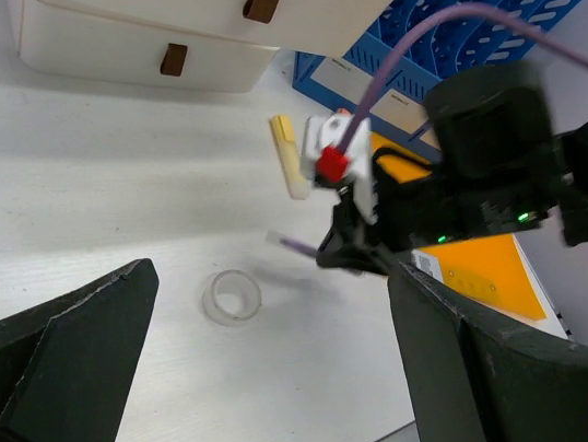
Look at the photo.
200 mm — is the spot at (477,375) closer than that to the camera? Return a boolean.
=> true
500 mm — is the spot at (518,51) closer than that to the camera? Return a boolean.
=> false
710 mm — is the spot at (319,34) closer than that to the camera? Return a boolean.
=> true
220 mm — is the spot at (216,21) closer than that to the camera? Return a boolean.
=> false
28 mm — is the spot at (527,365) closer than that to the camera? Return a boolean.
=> false
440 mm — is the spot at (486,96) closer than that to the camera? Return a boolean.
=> true
